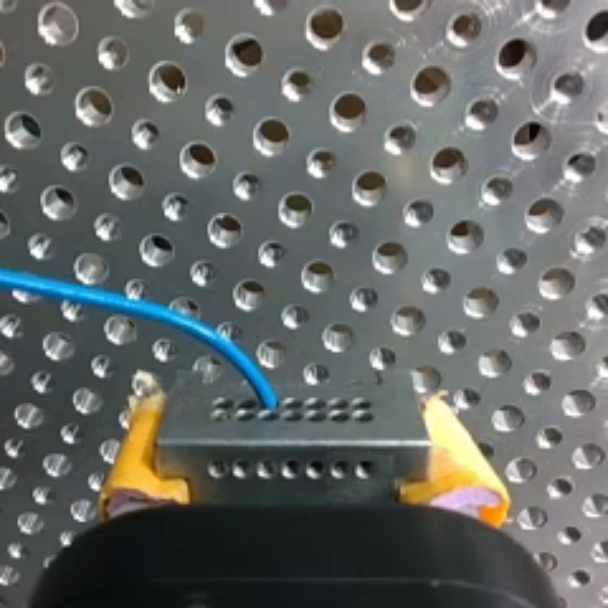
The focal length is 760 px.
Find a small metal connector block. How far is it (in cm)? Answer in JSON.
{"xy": [325, 449], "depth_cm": 11.2}
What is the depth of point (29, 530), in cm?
26.2
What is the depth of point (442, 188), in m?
0.194
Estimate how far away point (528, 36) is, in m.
0.176
